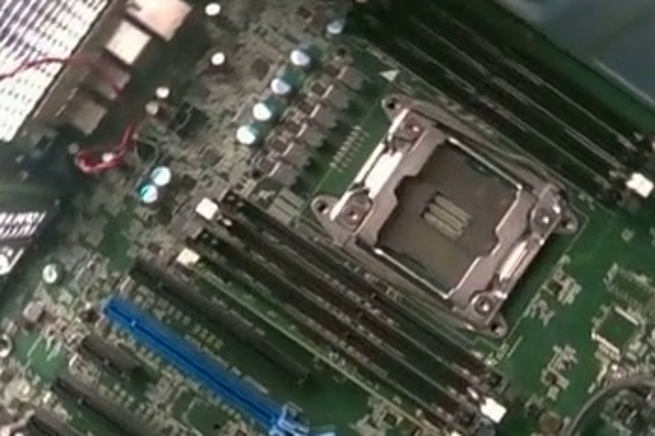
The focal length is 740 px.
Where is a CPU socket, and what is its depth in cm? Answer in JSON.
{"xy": [442, 216], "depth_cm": 32.9}
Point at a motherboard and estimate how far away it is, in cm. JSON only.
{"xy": [380, 227], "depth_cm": 32.2}
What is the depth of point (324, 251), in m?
0.33
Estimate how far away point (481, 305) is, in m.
0.32
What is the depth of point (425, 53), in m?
0.33
